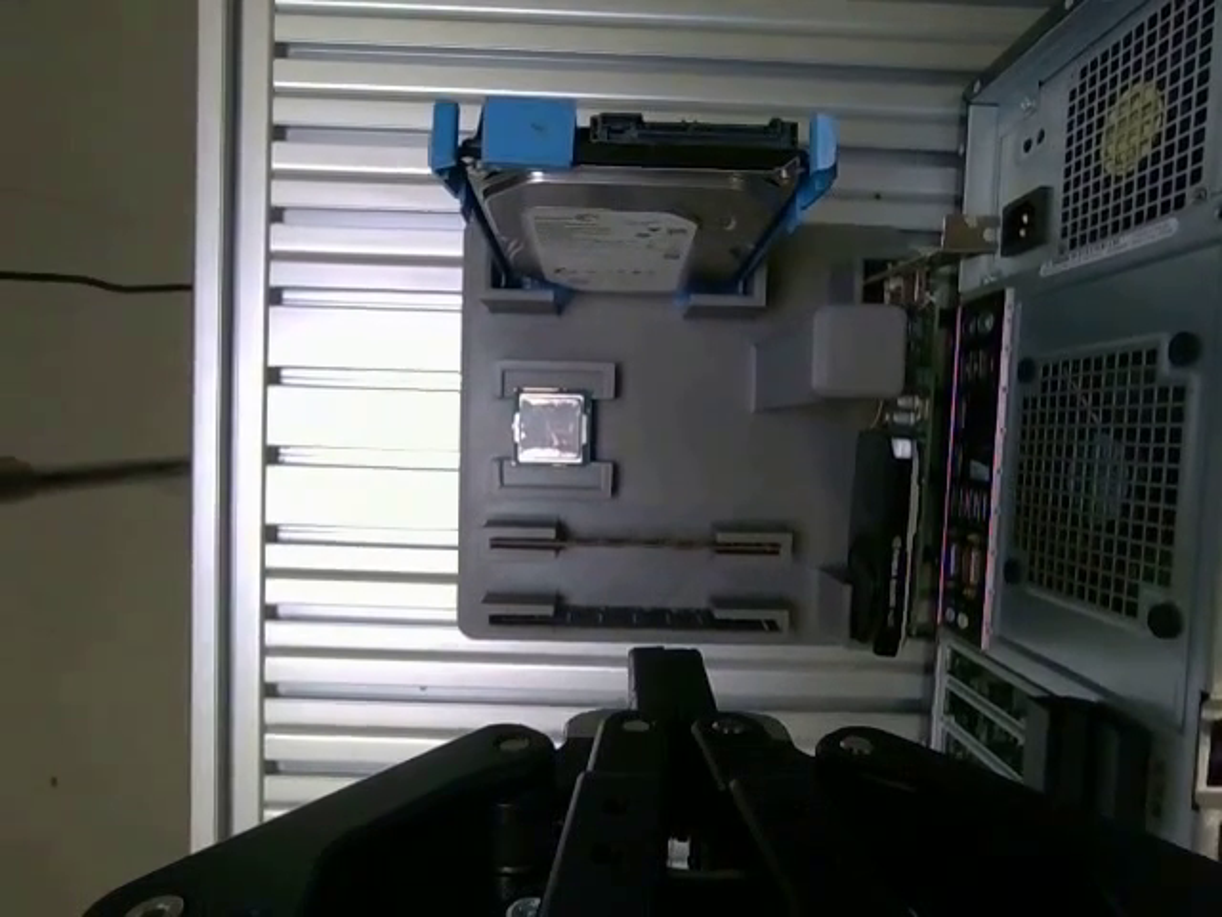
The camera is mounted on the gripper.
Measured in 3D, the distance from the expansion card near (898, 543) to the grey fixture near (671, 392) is 0.127 metres.
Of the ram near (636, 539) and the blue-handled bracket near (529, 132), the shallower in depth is the blue-handled bracket.
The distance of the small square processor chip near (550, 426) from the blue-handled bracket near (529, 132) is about 0.162 metres.
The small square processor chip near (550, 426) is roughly 0.036 metres across.
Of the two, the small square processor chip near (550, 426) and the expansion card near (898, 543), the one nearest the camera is the expansion card.
